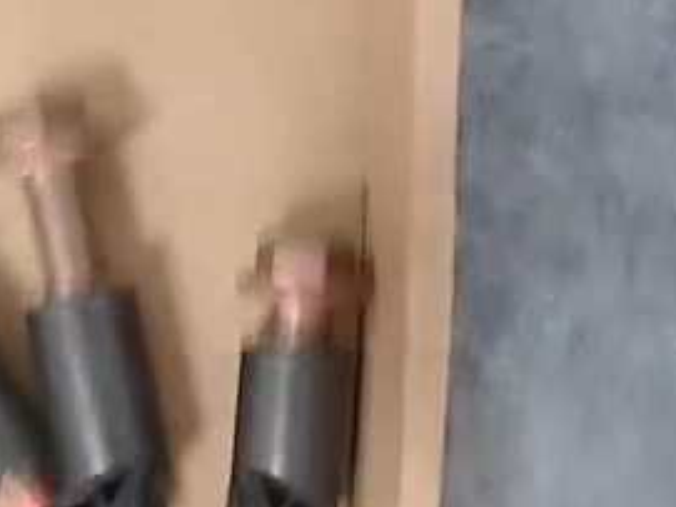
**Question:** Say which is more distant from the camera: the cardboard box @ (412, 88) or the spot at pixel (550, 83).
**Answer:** The spot at pixel (550, 83)

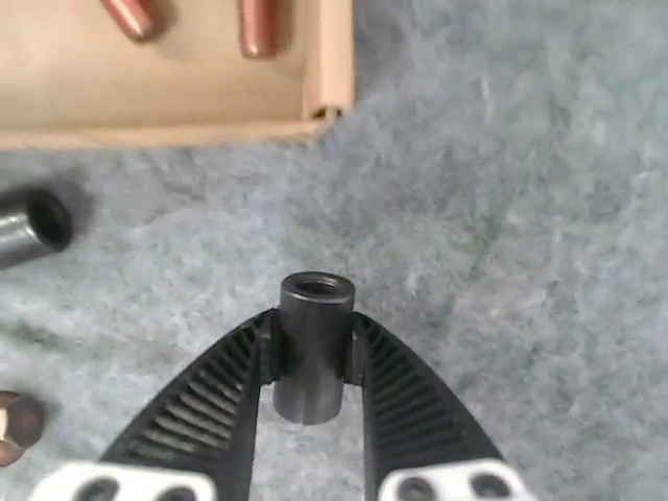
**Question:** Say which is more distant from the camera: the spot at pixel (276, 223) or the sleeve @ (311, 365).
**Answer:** The spot at pixel (276, 223)

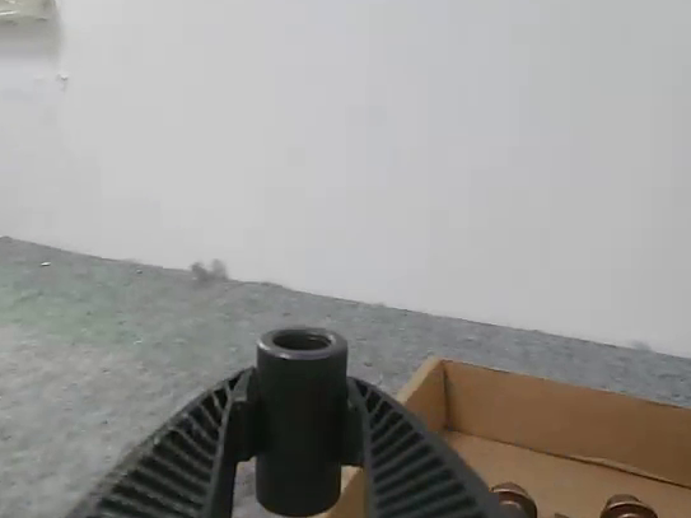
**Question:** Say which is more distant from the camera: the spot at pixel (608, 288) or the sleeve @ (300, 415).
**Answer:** The spot at pixel (608, 288)

